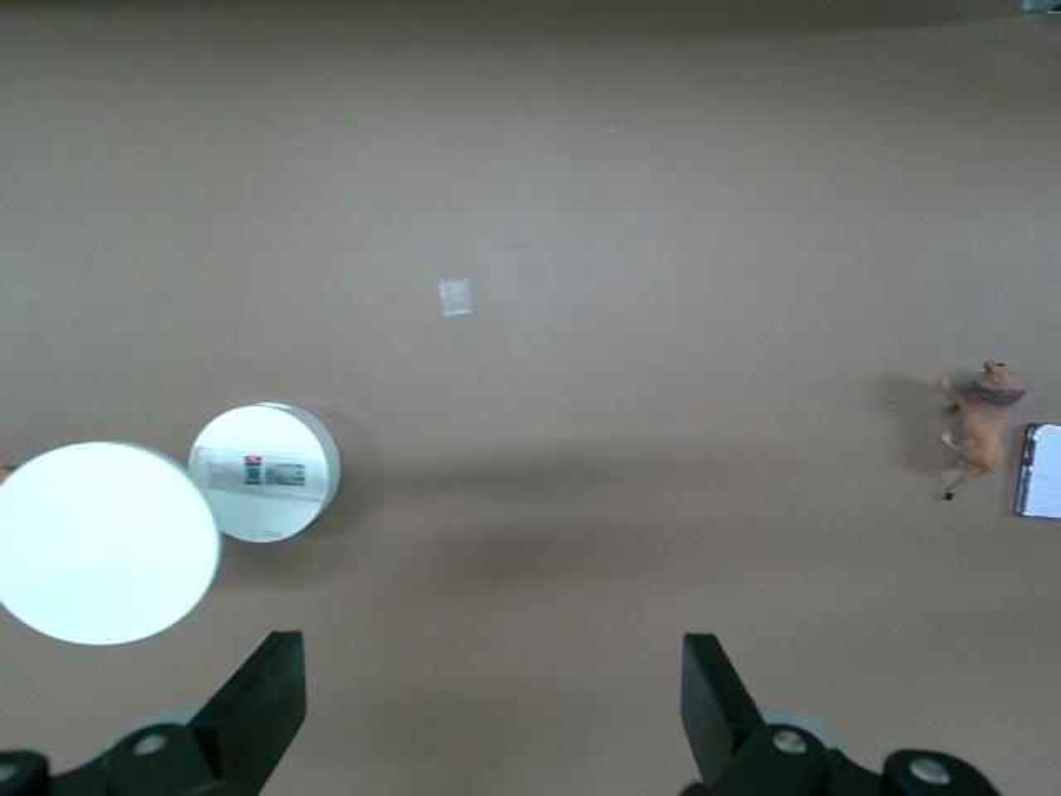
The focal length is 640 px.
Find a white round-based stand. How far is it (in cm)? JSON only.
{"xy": [262, 463], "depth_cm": 54.3}
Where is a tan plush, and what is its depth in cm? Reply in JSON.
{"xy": [988, 398], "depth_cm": 53.0}
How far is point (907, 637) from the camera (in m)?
0.604
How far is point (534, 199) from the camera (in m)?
0.555
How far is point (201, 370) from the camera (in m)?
0.563
